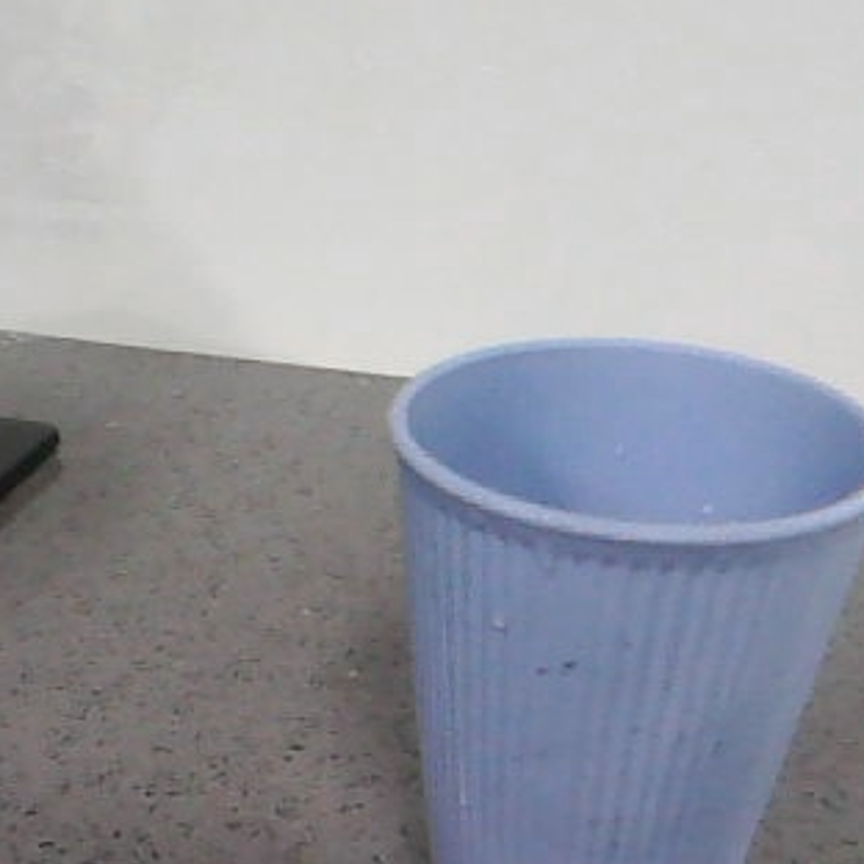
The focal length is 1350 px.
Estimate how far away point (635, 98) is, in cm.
46.1
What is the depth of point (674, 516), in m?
0.24
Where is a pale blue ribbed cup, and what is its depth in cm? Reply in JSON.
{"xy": [638, 657], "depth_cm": 19.7}
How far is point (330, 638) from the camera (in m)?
0.37
